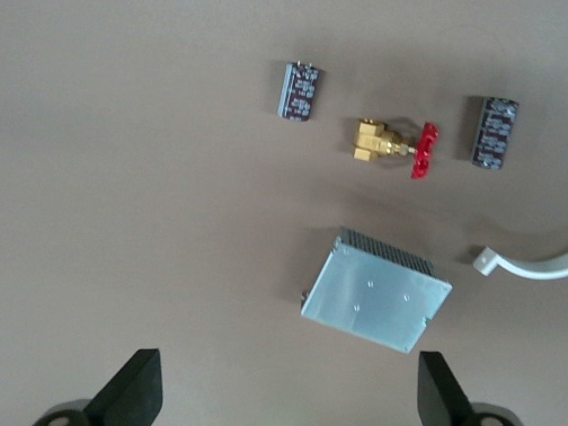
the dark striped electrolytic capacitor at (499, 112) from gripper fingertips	31.6cm
